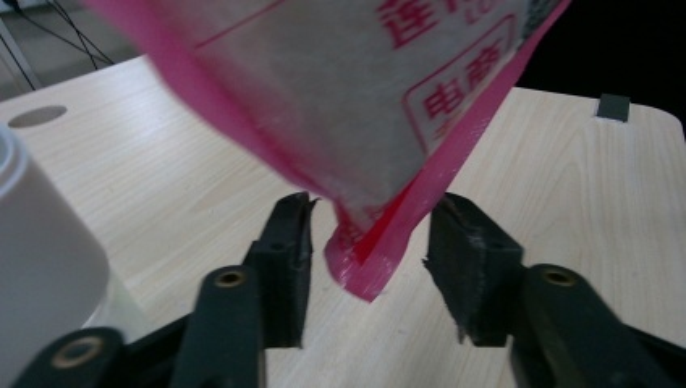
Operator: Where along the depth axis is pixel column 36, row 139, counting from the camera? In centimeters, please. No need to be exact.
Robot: 31 cm
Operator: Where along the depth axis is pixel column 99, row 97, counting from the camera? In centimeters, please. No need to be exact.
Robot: 37 cm
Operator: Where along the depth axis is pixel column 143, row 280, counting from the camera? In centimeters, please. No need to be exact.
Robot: 18 cm
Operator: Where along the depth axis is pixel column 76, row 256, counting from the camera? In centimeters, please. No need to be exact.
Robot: 8 cm
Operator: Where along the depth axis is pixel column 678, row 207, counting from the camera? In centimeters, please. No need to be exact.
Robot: 19 cm
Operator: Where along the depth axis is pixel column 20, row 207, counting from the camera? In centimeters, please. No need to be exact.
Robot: 7 cm
